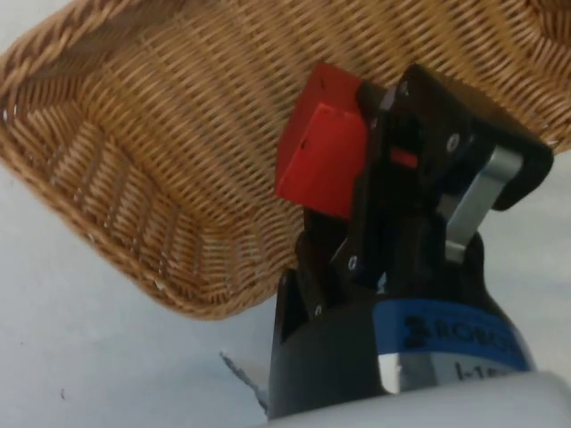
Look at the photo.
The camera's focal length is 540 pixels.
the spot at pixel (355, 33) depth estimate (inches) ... 12
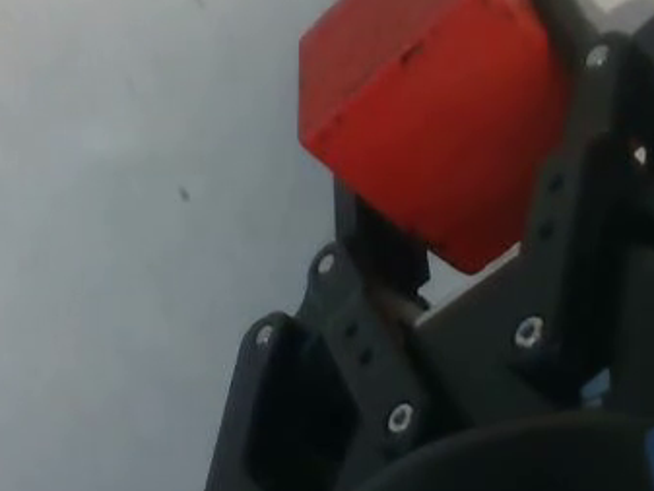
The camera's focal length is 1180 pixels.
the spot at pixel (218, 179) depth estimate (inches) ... 15
